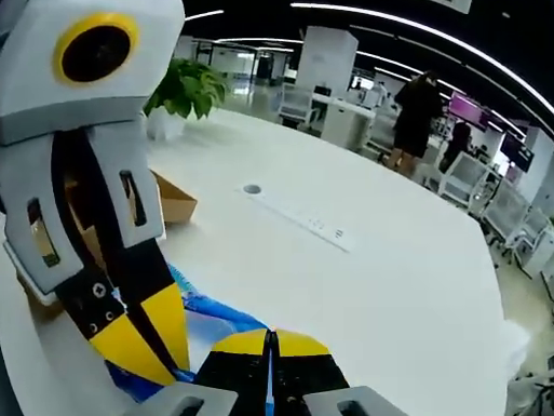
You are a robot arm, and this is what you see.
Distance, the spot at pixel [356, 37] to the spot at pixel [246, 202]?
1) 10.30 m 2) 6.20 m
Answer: 2
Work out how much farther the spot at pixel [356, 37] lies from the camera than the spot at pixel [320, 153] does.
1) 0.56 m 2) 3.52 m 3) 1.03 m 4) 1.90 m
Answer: 2
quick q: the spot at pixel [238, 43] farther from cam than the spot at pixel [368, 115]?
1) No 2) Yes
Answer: 2
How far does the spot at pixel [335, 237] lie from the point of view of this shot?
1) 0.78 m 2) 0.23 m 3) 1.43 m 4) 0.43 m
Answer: 4
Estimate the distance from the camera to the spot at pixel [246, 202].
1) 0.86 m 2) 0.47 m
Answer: 2
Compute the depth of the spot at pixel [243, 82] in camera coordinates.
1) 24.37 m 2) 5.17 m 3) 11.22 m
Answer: 2
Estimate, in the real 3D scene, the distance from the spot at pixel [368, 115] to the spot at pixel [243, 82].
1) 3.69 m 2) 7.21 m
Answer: 1
